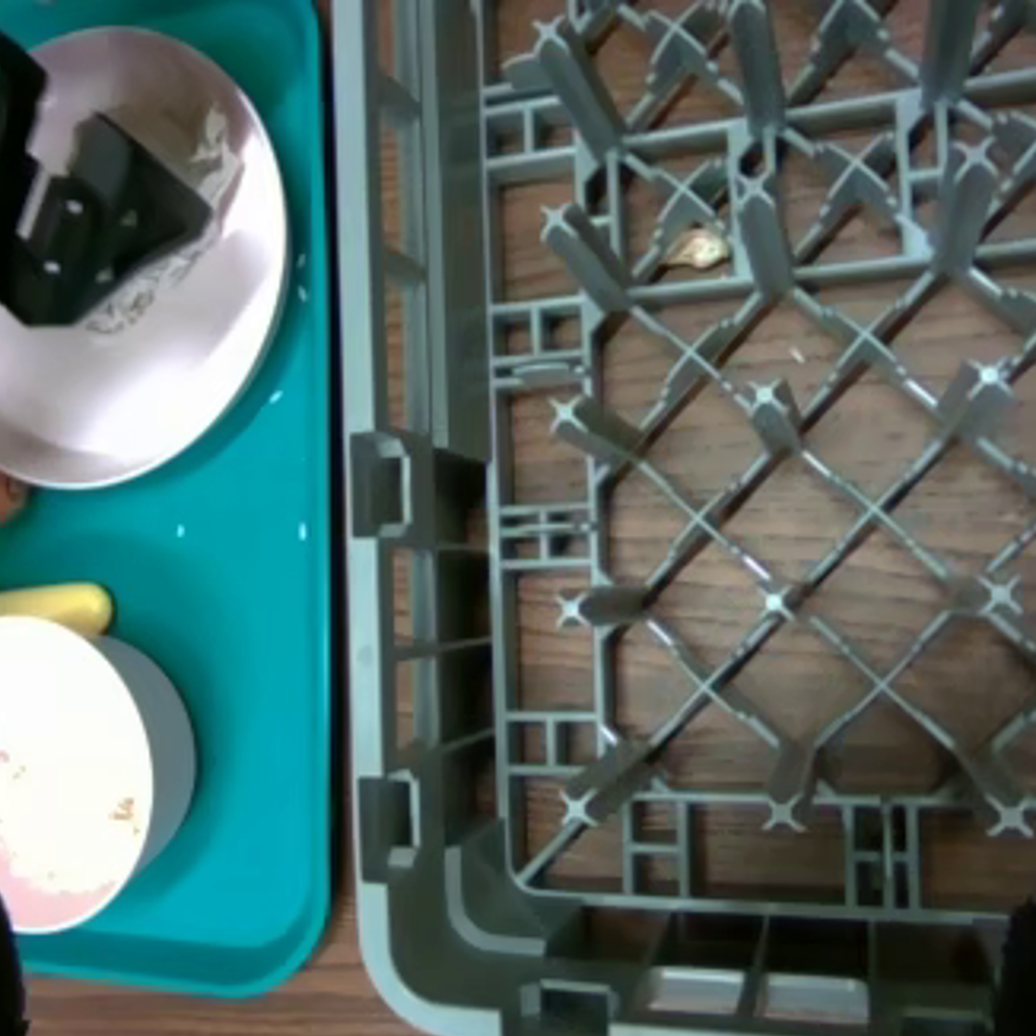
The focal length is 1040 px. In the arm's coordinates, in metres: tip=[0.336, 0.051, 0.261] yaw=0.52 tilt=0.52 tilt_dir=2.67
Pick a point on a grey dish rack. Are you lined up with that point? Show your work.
Grey dish rack: pixel (808, 970)
Spot straight below the gripper: (744, 677)
Offset right in the image ≈ 0.023 m
Offset up in the image ≈ -0.079 m
Image right, in the arm's axes = (cos(yaw), sin(yaw)) = (cos(0.52), sin(0.52)) = (0.868, 0.497)
Image up, in the arm's axes = (-sin(yaw), cos(yaw)) = (-0.497, 0.868)
Move = offset right · image right + offset up · image up = 0.023 · (0.868, 0.497) + (-0.079) · (-0.497, 0.868) = (0.059, -0.057) m
Target = tip + move = (0.336, 0.051) + (0.059, -0.057) = (0.395, -0.006) m
Distance to move = √(0.059² + (-0.057)²) = 0.082 m
Lined up (within 0.02 m)? 0.082 ≥ 0.02, so no
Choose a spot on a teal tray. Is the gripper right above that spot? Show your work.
Teal tray: pixel (201, 538)
Spot straight below the gripper: (744, 677)
Offset right in the image ≈ -0.214 m
Offset up in the image ≈ 0.047 m
Image right, in the arm's axes = (cos(yaw), sin(yaw)) = (cos(0.52), sin(0.52)) = (0.868, 0.497)
Image up, in the arm's axes = (-sin(yaw), cos(yaw)) = (-0.497, 0.868)
Move = offset right · image right + offset up · image up = -0.214 · (0.868, 0.497) + 0.047 · (-0.497, 0.868) = (-0.209, -0.066) m
Target = tip + move = (0.336, 0.051) + (-0.209, -0.066) = (0.127, -0.015) m
Distance to move = √((-0.209)² + (-0.066)²) = 0.219 m
Lined up (within 0.02 m)? 0.219 ≥ 0.02, so no
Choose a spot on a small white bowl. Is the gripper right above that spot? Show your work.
Small white bowl: pixel (30, 694)
Spot straight below the gripper: (744, 677)
Offset right in the image ≈ -0.279 m
Offset up in the image ≈ -0.017 m
Image right, in the arm's axes = (cos(yaw), sin(yaw)) = (cos(0.52), sin(0.52)) = (0.868, 0.497)
Image up, in the arm's axes = (-sin(yaw), cos(yaw)) = (-0.497, 0.868)
Move = offset right · image right + offset up · image up = -0.279 · (0.868, 0.497) + (-0.017) · (-0.497, 0.868) = (-0.234, -0.153) m
Target = tip + move = (0.336, 0.051) + (-0.234, -0.153) = (0.102, -0.102) m
Distance to move = √((-0.234)² + (-0.153)²) = 0.280 m
Lined up (within 0.02 m)? 0.280 ≥ 0.02, so no
